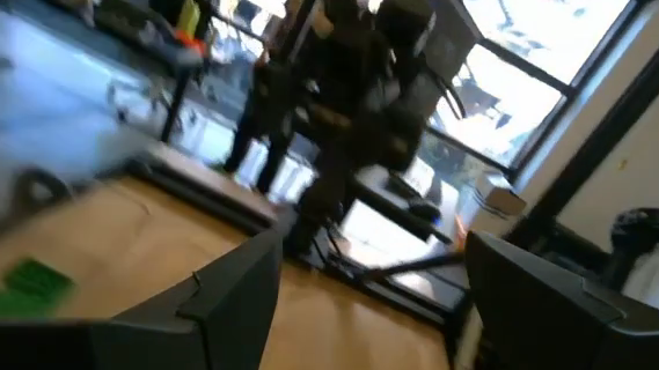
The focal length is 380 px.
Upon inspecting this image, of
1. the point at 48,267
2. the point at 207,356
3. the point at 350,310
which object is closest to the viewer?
the point at 207,356

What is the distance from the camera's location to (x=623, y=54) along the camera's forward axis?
2.795 metres

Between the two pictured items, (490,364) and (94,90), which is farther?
(94,90)

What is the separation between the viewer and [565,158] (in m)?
3.112

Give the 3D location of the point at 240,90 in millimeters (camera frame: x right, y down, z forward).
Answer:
(-818, -865, 3447)

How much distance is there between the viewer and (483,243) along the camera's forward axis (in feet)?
0.310

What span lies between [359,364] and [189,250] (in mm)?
340

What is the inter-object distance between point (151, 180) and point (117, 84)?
121.45 inches

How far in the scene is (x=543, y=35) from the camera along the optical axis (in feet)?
10.183

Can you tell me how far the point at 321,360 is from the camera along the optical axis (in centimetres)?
57.0

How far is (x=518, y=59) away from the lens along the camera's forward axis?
3191mm

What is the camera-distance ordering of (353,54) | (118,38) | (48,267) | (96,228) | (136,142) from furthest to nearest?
1. (136,142)
2. (118,38)
3. (96,228)
4. (48,267)
5. (353,54)

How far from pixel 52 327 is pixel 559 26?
12.609 feet

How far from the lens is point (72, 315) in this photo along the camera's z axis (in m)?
0.449

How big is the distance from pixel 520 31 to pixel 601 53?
0.674 meters

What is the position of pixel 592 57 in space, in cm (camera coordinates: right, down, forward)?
(221.2, -107.7, 307.4)

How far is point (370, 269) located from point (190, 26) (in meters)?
2.068

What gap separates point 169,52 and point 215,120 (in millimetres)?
1483

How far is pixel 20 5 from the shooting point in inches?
134.60

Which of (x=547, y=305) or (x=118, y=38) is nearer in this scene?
(x=547, y=305)

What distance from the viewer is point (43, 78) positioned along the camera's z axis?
9.431ft

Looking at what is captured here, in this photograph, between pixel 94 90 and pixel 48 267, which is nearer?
pixel 48 267

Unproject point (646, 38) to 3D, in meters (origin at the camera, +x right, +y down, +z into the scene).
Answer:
(2.378, -1.098, 2.729)
